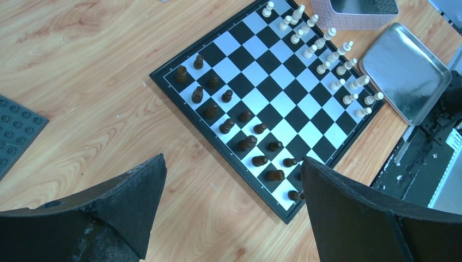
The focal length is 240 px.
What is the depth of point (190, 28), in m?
0.418
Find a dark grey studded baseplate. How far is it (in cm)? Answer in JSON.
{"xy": [23, 124], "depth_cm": 31.7}
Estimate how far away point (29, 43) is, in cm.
34.8
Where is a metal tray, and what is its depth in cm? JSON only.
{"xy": [409, 75], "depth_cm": 52.2}
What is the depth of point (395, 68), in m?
0.514
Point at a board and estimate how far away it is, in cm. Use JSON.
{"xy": [262, 68], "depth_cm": 41.3}
